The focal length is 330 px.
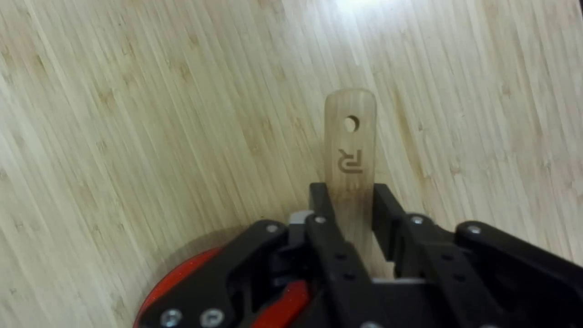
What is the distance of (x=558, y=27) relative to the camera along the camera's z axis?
0.232 metres

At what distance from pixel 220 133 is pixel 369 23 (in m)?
0.143

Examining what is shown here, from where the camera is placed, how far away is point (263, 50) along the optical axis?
0.260 meters

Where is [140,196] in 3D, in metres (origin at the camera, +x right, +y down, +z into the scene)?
(-0.132, 0.027, 0.293)

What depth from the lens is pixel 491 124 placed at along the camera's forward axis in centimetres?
24.8

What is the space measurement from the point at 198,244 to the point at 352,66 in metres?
0.198

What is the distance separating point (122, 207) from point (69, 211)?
0.169 ft

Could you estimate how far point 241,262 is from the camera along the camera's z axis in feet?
0.329

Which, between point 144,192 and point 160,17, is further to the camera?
point 144,192

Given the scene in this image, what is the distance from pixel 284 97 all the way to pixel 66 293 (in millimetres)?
278

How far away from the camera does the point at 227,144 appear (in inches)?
10.88

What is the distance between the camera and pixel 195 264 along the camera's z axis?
26.9 cm

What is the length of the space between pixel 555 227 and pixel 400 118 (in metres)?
0.146

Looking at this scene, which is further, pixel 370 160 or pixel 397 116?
pixel 397 116

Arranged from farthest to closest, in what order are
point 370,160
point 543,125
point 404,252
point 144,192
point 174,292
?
1. point 144,192
2. point 543,125
3. point 370,160
4. point 404,252
5. point 174,292

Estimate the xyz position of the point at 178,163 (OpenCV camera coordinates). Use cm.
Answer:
(-9.6, -0.2, 28.4)

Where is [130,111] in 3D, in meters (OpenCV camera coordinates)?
(-0.135, -0.046, 0.280)

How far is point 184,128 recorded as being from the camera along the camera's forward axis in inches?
10.93

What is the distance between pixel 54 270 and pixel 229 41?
0.882 feet

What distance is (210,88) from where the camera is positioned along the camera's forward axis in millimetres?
270

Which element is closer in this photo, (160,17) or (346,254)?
(346,254)

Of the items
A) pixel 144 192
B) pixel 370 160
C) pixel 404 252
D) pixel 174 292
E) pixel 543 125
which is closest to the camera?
pixel 174 292

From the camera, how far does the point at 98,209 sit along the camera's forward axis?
299 millimetres
